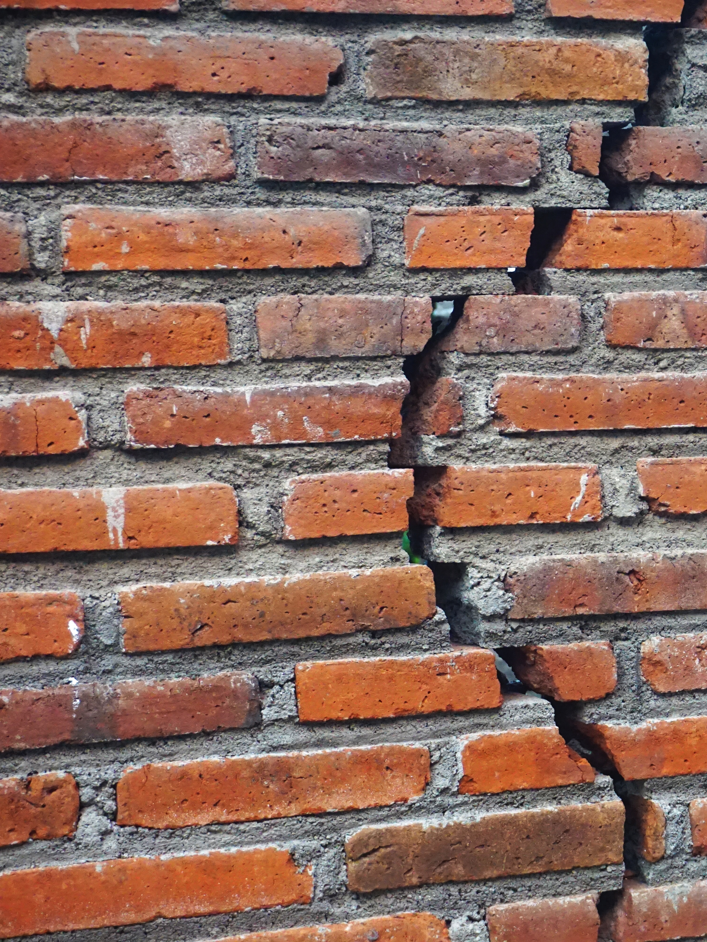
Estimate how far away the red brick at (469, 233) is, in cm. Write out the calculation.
Endpoints: (404, 235), (531, 235)
True span ≈ 10.3 cm
Apparent span = 531 − 404 = 127 px
Focal length ≈ 2360 px
Distance = focal length × true span / apparent span = 2360 × 10.3 / 127 = 191.4 cm
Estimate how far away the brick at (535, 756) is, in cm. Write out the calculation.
Endpoints: (459, 784), (595, 771)
True span ≈ 10.5 cm
Apparent span = √((595 − 459)² + (784 − 771)²) = 137 px
Distance = focal length × true span / apparent span = 2360 × 10.5 / 137 = 180.9 cm
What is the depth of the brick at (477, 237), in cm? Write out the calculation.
Endpoints: (404, 236), (530, 236)
True span ≈ 10.2 cm
Apparent span = 530 − 404 = 126 px
Distance = focal length × true span / apparent span = 2360 × 10.2 / 126 = 191.0 cm
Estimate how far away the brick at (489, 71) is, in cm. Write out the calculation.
Endpoints: (367, 68), (646, 71)
True span ≈ 21.5 cm
Apparent span = √((646 − 367)² + (71 − 68)²) = 279 px
Distance = focal length × true span / apparent span = 2360 × 21.5 / 279 = 181.9 cm
